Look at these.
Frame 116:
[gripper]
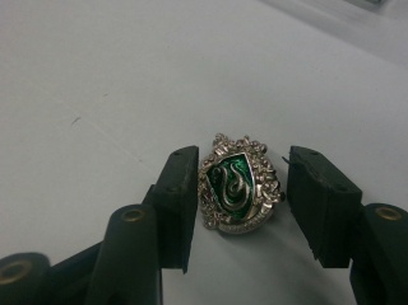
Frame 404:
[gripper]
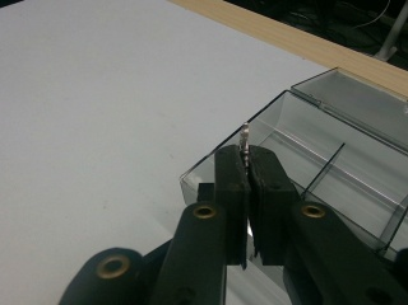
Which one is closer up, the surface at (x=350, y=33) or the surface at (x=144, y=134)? the surface at (x=144, y=134)
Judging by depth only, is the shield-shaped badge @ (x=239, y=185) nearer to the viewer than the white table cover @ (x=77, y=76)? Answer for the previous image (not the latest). yep
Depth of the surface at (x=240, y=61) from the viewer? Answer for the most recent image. about 33.2 cm
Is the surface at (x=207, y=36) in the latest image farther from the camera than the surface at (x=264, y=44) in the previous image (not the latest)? yep
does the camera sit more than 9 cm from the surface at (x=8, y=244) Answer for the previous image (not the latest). yep
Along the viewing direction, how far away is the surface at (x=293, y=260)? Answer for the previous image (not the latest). about 10.1 cm
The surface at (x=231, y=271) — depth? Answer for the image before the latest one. about 10.3 cm
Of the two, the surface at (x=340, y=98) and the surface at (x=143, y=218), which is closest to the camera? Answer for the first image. the surface at (x=143, y=218)
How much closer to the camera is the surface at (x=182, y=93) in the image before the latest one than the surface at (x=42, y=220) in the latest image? 7.2 cm
